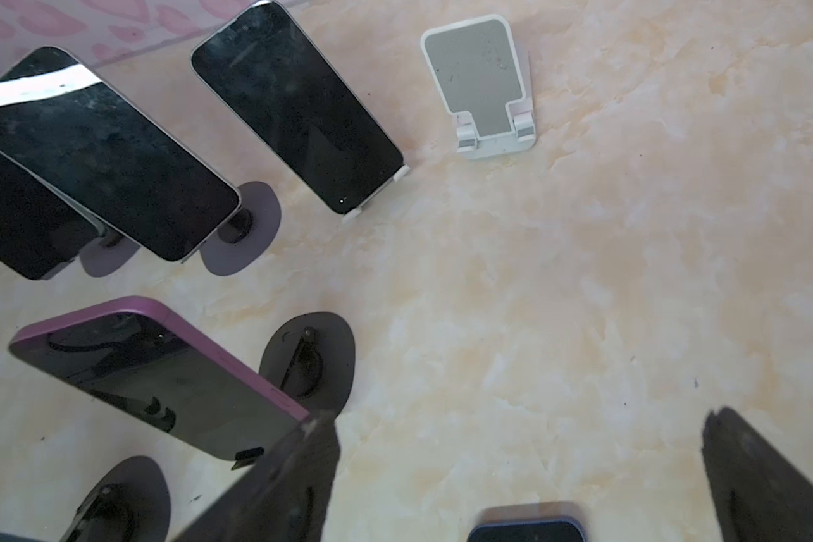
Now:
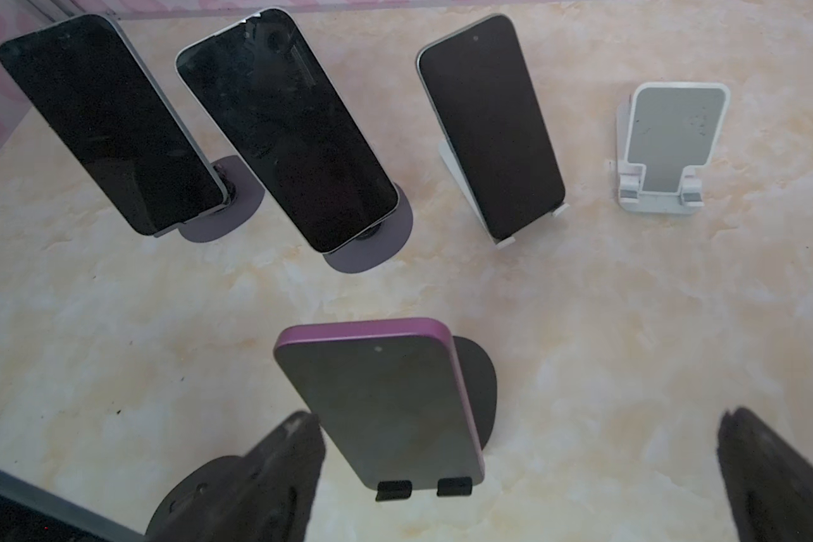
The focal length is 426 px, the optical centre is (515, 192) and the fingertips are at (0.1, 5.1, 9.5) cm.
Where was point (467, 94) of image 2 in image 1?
[256, 84]
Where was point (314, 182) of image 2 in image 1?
[138, 198]
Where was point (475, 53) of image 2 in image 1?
[246, 43]
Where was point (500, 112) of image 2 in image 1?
[298, 93]
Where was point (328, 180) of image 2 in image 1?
[151, 194]
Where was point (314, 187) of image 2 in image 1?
[139, 203]
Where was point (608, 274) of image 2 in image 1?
[455, 224]
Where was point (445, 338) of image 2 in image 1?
[154, 313]
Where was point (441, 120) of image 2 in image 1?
[238, 113]
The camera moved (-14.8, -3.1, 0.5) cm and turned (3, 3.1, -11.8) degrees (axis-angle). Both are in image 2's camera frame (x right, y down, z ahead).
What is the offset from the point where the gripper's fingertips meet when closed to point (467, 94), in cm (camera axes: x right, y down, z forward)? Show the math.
Match in image 1: (256, 84)
Lens distortion: small
Without the rotation = (256, 84) rotated by (-3, -3.1, 11.8) degrees = (254, 50)
Shift in x = 254 - 467 = -213 px
Pixels from centre = 254 - 515 = -261 px
Depth = (focal length * move right - pixels from centre * move ahead) / shift = (426 * (-14.8) - (-261) * 0.5) / (-213) = (-6304.8 - (-130.5)) / (-213) = -6174.3 / (-213) = 29.0 cm
Right of the camera ~ -3.2 cm
Down from the camera ~ -6.2 cm
Offset = (right, down, depth) - fingertips = (-3.2, -6.2, 29.0) - (0.1, 5.1, 9.5) = (-3.3, -11.3, 19.5) cm
Is that point where the fingertips would close? no
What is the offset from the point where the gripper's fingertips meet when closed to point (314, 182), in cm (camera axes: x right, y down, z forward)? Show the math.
Match in image 1: (138, 198)
Lens distortion: small
Without the rotation = (138, 198) rotated by (-3, -3.1, 11.8) degrees = (101, 138)
Shift in x = 101 - 314 = -213 px
Pixels from centre = 101 - 515 = -414 px
Depth = (focal length * move right - pixels from centre * move ahead) / shift = (426 * (-14.8) - (-414) * 0.5) / (-213) = (-6304.8 - (-207)) / (-213) = -6097.8 / (-213) = 28.6 cm
Right of the camera = (x - centre x) * depth / focal length = (314 - 515) * 28.6 / 426 = -13.5 cm
Down from the camera = (y - centre y) * depth / focal length = (182 - 192) * 28.6 / 426 = -0.7 cm
Offset = (right, down, depth) - fingertips = (-13.5, -0.7, 28.6) - (0.1, 5.1, 9.5) = (-13.6, -5.8, 19.1) cm
Is that point where the fingertips would close? no
